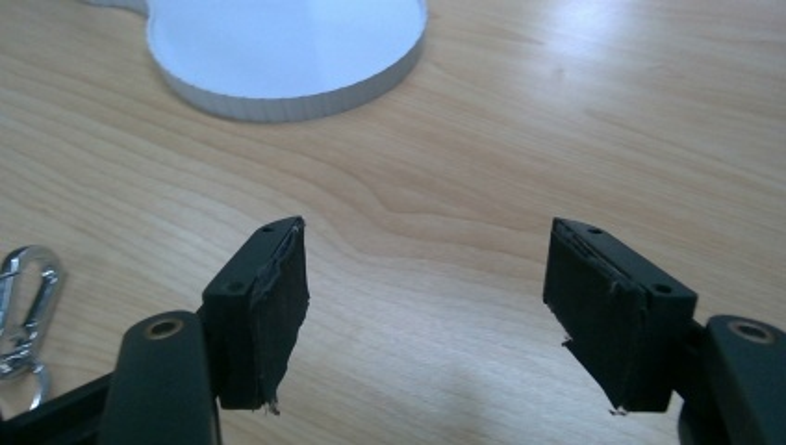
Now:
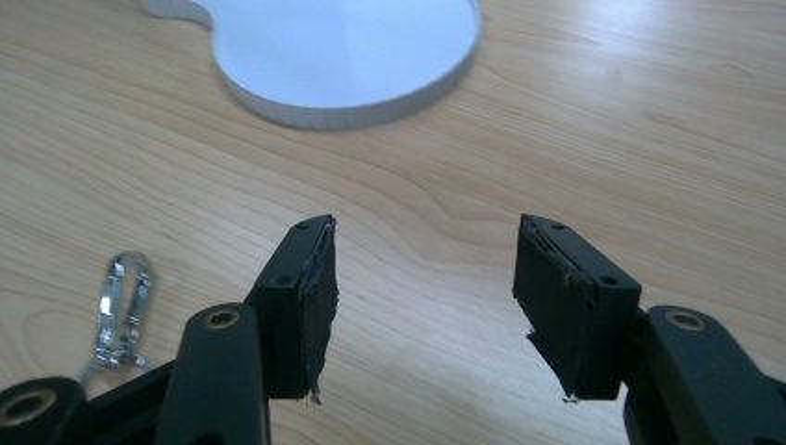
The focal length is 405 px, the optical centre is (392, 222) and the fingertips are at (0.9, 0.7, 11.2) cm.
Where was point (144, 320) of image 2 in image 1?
[47, 322]
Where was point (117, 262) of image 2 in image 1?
[15, 257]
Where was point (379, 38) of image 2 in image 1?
[323, 31]
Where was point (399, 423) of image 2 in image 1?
[324, 425]
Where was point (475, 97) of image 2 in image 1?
[419, 92]
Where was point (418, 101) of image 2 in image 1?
[361, 94]
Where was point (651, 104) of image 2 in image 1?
[592, 102]
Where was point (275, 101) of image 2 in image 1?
[212, 91]
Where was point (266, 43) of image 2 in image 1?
[205, 33]
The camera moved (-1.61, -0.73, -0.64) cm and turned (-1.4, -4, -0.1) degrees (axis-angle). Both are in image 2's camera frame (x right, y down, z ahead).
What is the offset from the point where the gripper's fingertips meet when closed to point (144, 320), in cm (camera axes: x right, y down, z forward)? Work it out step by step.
Same point in image 1: (47, 322)
Lens distortion: small
With the camera's turn undone = (47, 322) rotated by (1.4, 4, 0.1) degrees = (95, 306)
Disparity in x = 95 - 144 = -49 px
Pixels from centre = 95 - 392 = -297 px
Depth = (focal length * move right - pixels from centre * move ahead) / disparity = (405 * (-1.61) - (-297) * (-0.64)) / (-49) = (-652.05 - 190.08) / (-49) = -842.13 / (-49) = 17.2 cm
Right of the camera = (x - centre x) * depth / focal length = (144 - 392) * 17.2 / 405 = -10.5 cm
Down from the camera = (y - centre y) * depth / focal length = (320 - 222) * 17.2 / 405 = 4.2 cm
Offset = (right, down, depth) - fingertips = (-10.5, 4.2, 17.2) - (0.9, 0.7, 11.2) = (-11.4, 3.5, 6.0) cm
If I closed now, would that point be between the fingertips? no
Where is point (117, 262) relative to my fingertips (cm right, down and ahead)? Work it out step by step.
Same point in image 1: (15, 257)
Lens distortion: small
With the camera's turn undone = (15, 257) rotated by (1.4, 4, 0.1) degrees = (65, 245)
Disparity in x = 65 - 117 = -52 px
Pixels from centre = 65 - 392 = -327 px
Depth = (focal length * move right - pixels from centre * move ahead) / disparity = (405 * (-1.61) - (-327) * (-0.64)) / (-52) = (-652.05 - 209.28) / (-52) = -861.33 / (-52) = 16.6 cm
Right of the camera = (x - centre x) * depth / focal length = (117 - 392) * 16.6 / 405 = -11.3 cm
Down from the camera = (y - centre y) * depth / focal length = (262 - 222) * 16.6 / 405 = 1.6 cm
Offset = (right, down, depth) - fingertips = (-11.3, 1.6, 16.6) - (0.9, 0.7, 11.2) = (-12.2, 0.9, 5.4) cm
If I closed now, would that point be between the fingertips? no
